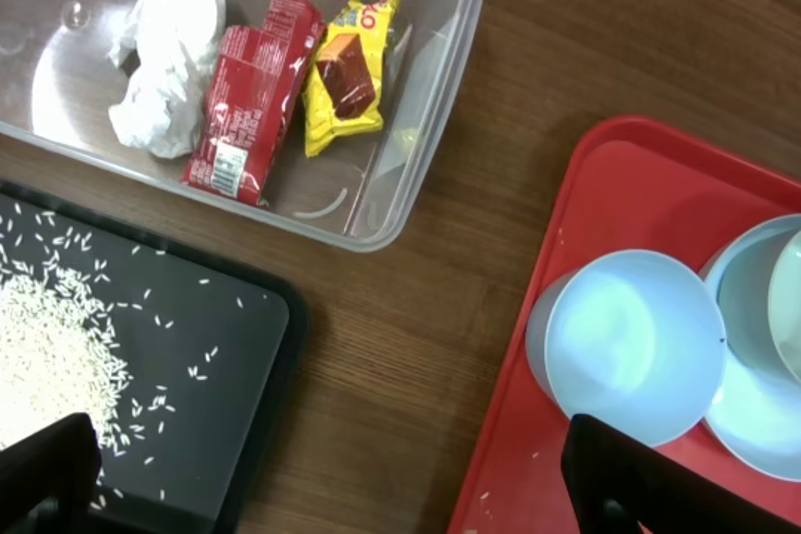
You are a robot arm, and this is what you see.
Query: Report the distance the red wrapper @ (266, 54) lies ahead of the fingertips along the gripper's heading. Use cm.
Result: 21.3 cm from the fingertips.
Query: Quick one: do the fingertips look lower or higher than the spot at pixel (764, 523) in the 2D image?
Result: The fingertips are higher in the 2D image.
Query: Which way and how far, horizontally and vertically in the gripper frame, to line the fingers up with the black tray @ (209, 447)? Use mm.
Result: In the gripper's frame, pointing the fingers straight at the black tray @ (209, 447) calls for a shift of 77 mm to the left and 158 mm down.
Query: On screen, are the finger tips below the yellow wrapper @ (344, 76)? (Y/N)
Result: Y.
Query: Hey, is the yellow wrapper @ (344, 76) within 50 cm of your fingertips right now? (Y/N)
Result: Y
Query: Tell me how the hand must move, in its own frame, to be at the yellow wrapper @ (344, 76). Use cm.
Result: Move 0.6 cm to the right, 5.0 cm up and 22.1 cm forward.
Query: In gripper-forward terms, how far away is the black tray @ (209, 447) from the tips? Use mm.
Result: Roughly 148 mm.
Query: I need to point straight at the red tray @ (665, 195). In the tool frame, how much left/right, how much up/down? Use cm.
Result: To line the gripper up with the red tray @ (665, 195) in its own frame, it should move 23.6 cm to the right and 3.1 cm down.
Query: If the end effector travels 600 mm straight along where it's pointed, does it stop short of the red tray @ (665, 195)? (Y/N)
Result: N
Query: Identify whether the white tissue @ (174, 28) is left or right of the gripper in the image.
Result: Looks like left.
